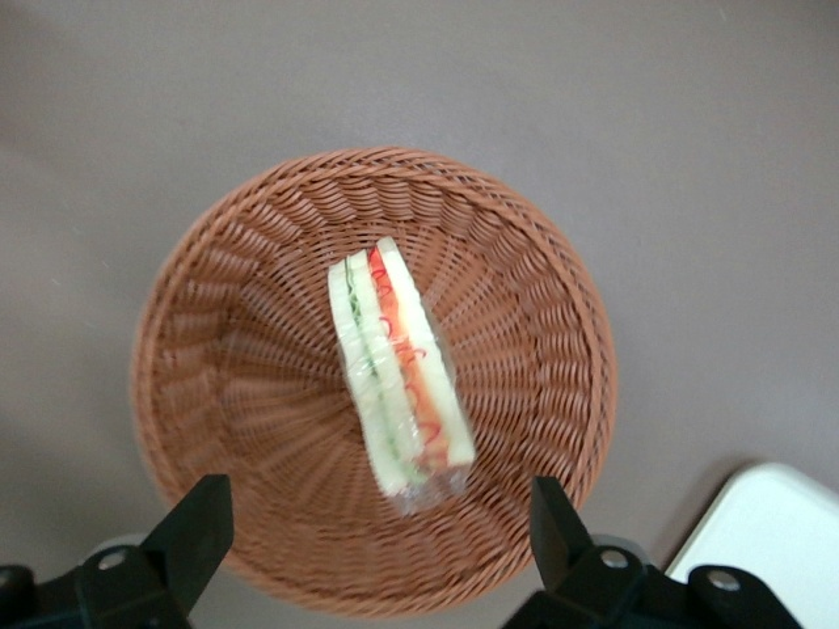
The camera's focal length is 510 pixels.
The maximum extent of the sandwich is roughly 15 centimetres.
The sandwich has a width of 5 centimetres.
